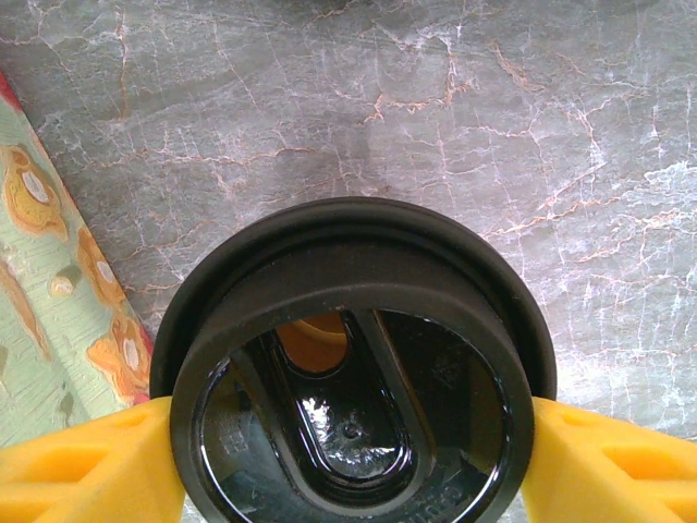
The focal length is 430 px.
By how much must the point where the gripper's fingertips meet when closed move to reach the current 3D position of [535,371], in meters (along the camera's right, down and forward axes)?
(0.040, -0.010, 0.001)

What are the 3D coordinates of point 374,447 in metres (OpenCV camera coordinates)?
(0.004, 0.039, 0.087)

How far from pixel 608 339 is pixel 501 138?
0.386ft

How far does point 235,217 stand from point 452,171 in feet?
0.329

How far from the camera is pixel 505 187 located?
0.195m

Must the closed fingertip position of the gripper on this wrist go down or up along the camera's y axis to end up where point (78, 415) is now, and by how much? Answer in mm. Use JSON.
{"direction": "down", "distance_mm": 21}

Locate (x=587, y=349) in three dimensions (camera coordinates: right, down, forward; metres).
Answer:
(0.121, 0.047, 0.217)

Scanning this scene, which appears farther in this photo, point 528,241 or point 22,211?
point 528,241

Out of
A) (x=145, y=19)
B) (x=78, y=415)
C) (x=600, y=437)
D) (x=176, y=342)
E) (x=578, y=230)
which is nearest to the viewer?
(x=600, y=437)

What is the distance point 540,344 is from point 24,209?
0.569 feet

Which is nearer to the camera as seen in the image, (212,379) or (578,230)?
(212,379)

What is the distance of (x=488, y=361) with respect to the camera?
76 millimetres

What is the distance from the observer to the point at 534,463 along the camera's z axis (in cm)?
8.2

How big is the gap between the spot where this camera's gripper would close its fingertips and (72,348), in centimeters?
11.9

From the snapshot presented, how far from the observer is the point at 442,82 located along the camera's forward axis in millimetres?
182

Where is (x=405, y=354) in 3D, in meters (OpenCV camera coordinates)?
(0.010, 0.018, 0.080)

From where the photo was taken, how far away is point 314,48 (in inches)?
6.96

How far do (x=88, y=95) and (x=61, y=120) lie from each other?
1.6cm

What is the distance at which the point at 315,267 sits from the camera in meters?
0.079

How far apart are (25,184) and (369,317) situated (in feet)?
0.506

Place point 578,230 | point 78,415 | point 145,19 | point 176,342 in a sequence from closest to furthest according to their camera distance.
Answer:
point 176,342 < point 78,415 < point 145,19 < point 578,230

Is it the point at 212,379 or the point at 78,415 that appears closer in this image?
the point at 212,379

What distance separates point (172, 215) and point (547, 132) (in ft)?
0.565

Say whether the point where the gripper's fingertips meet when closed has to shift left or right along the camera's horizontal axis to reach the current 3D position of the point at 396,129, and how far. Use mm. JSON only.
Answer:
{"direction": "right", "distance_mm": 19}

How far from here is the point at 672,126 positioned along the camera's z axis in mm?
191

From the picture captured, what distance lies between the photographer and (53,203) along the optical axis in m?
0.171

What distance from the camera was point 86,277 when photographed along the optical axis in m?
0.173
